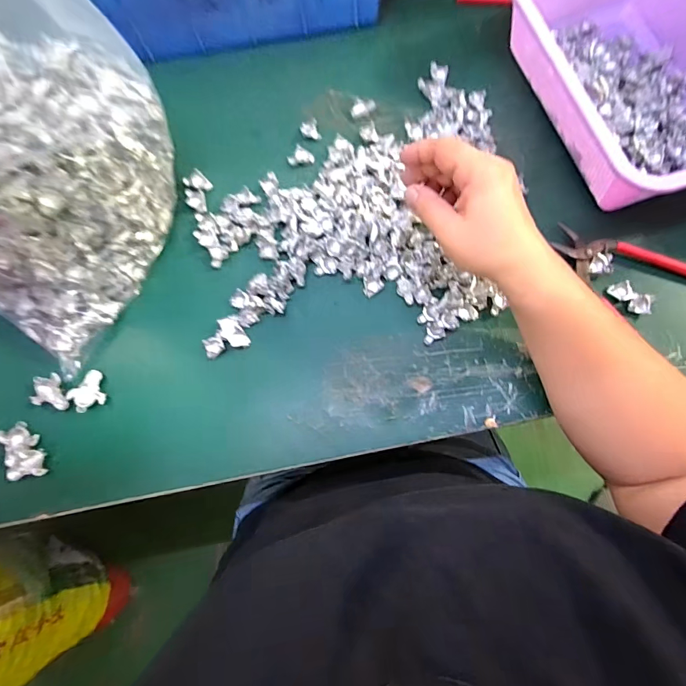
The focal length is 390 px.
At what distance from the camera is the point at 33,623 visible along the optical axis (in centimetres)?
76.6

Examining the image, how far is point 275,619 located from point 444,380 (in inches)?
8.64

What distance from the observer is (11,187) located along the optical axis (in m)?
0.288

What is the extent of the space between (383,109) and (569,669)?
0.460 metres

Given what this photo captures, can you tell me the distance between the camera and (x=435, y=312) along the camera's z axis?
0.341 m

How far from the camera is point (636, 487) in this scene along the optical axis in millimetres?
268

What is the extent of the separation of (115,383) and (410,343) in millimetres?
263

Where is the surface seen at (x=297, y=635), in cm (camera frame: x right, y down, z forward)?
(-1.9, 13.0, 16.5)

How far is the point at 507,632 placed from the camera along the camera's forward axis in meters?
0.159

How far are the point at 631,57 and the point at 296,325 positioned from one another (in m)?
0.429

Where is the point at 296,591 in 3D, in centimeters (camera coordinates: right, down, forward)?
(-2.1, 12.0, 18.0)

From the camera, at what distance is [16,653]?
0.732 m

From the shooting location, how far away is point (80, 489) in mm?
333

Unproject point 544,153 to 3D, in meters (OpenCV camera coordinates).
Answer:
(0.197, -0.181, 0.377)

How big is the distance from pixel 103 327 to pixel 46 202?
10.8 centimetres

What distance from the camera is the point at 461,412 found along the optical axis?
1.056ft

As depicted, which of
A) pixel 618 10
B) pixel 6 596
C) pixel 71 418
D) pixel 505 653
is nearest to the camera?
pixel 505 653

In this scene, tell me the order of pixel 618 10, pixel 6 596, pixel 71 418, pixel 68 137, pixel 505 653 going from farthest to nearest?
pixel 6 596, pixel 618 10, pixel 71 418, pixel 68 137, pixel 505 653

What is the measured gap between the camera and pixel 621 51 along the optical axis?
15.40 inches

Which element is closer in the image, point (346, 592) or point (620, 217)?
point (346, 592)

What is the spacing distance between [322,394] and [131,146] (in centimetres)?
24.1

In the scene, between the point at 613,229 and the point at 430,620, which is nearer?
the point at 430,620

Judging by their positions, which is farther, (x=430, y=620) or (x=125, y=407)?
(x=125, y=407)
